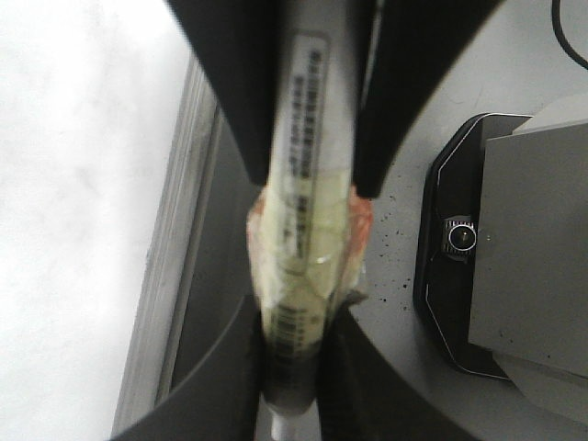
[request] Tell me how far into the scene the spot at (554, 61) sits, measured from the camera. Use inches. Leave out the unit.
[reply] 40.9
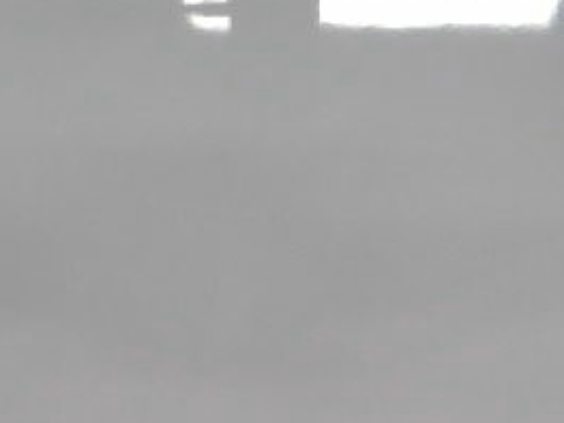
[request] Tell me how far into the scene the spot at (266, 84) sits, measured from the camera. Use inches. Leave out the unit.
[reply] 9.4
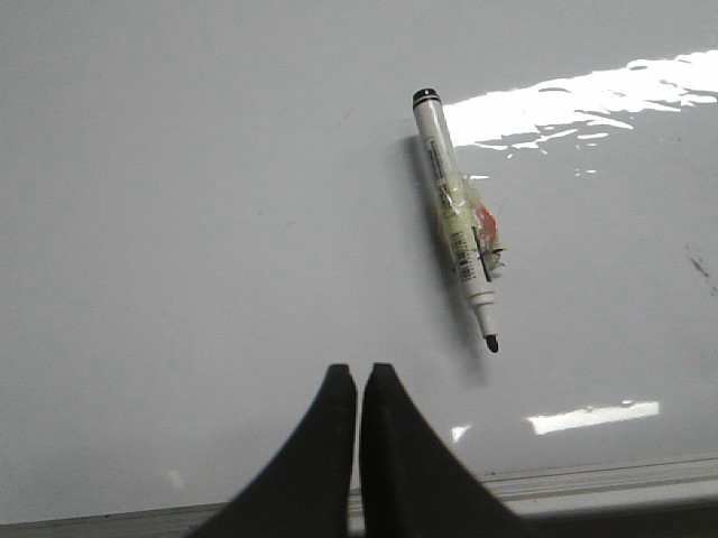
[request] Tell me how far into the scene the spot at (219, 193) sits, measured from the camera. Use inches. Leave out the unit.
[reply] 11.9
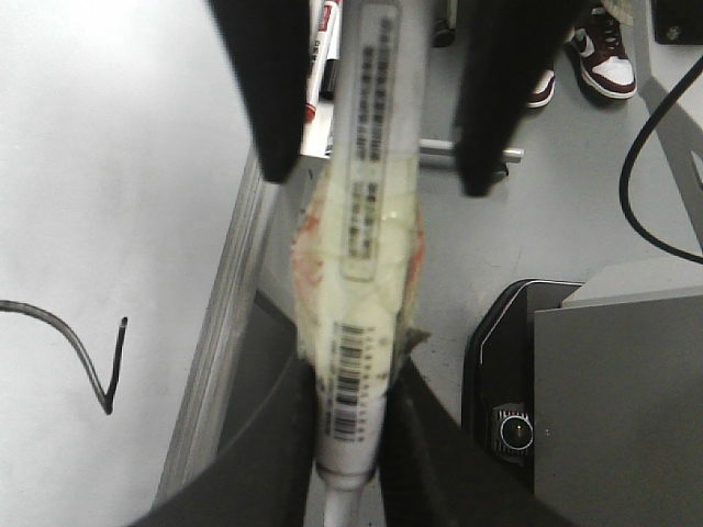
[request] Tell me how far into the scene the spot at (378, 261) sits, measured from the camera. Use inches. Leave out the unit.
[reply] 3.6
